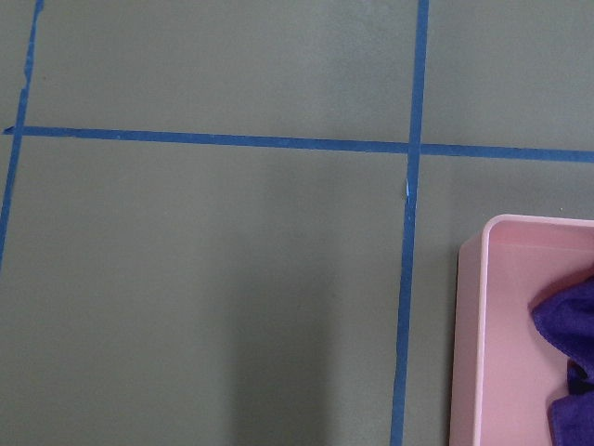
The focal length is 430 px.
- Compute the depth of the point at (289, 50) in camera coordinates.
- 0.419 metres
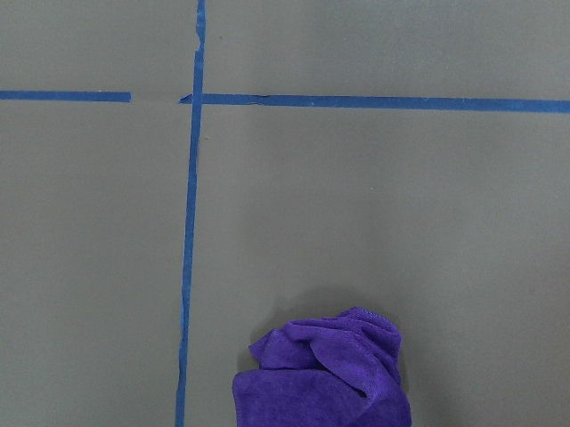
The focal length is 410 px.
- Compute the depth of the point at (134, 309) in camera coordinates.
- 0.424 metres
